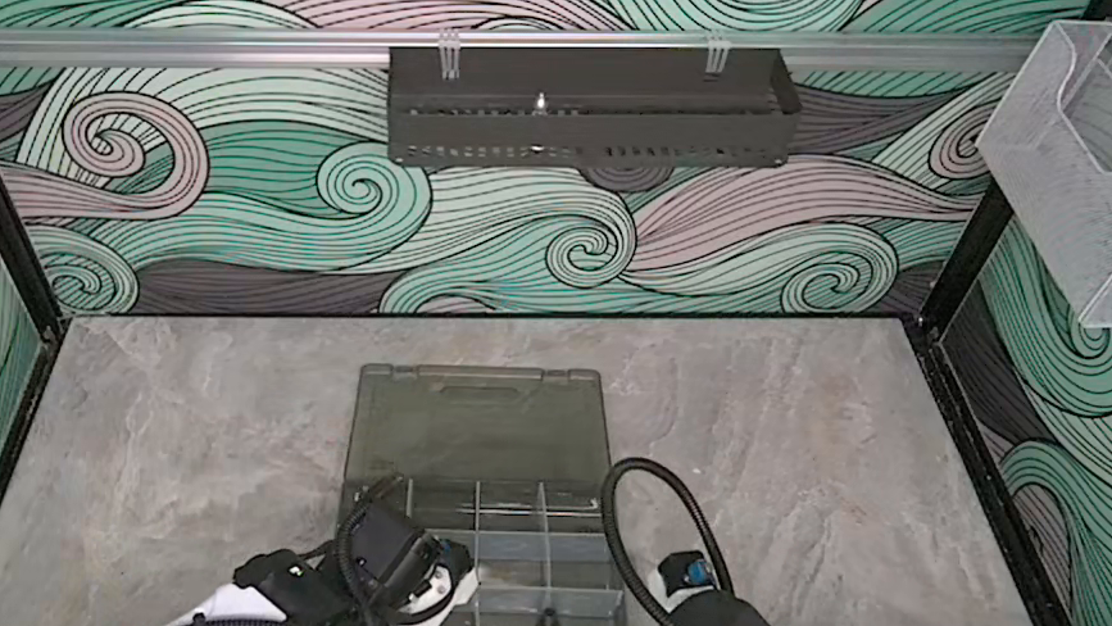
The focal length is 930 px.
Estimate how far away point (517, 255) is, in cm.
120.9
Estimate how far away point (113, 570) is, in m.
1.00
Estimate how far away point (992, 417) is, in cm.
116.3
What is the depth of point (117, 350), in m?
1.20
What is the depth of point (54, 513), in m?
1.05
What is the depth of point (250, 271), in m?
1.24
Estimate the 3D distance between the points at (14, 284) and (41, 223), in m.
0.09
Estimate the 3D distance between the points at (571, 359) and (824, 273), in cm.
36.0
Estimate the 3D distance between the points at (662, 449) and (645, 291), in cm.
25.1
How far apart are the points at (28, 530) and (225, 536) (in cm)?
21.6
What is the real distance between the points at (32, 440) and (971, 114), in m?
1.15
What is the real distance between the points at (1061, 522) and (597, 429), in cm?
52.0
